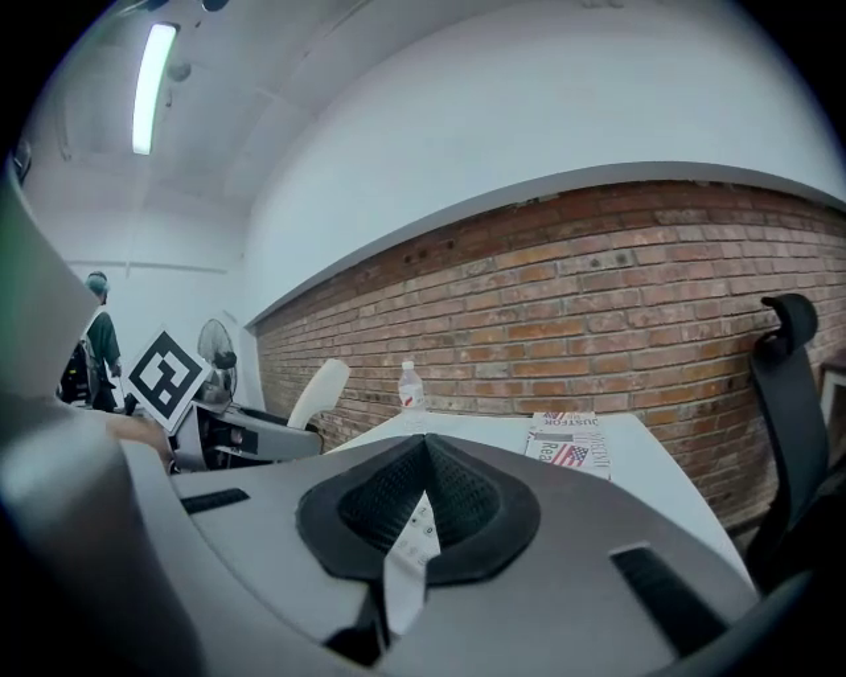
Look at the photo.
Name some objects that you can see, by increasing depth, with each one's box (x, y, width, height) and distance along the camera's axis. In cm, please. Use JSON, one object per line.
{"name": "white chair", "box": [287, 358, 63, 72], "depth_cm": 19.2}
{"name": "folded newspaper", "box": [525, 413, 86, 67], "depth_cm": 33.8}
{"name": "clear plastic bottle", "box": [398, 361, 28, 73], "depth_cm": 54.3}

